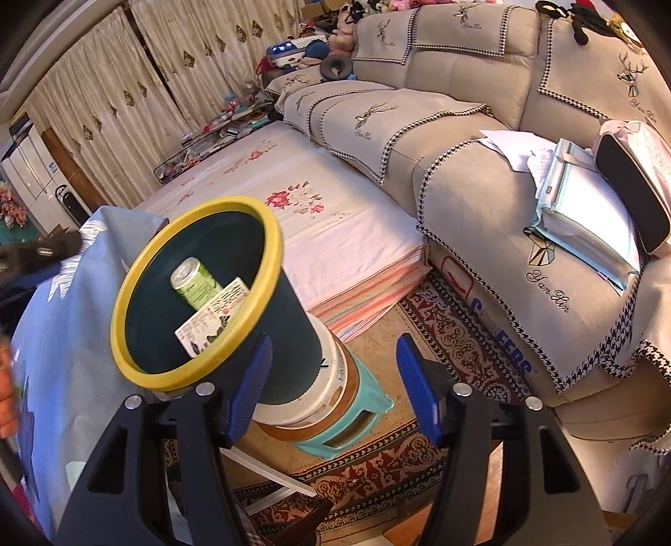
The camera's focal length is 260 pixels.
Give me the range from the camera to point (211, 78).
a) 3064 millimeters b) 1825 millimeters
b
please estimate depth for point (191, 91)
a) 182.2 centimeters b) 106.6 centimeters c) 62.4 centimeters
a
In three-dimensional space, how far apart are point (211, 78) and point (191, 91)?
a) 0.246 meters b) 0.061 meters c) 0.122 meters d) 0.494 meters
a
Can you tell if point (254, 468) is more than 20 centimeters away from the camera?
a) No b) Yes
b
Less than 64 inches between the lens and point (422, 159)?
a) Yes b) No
a
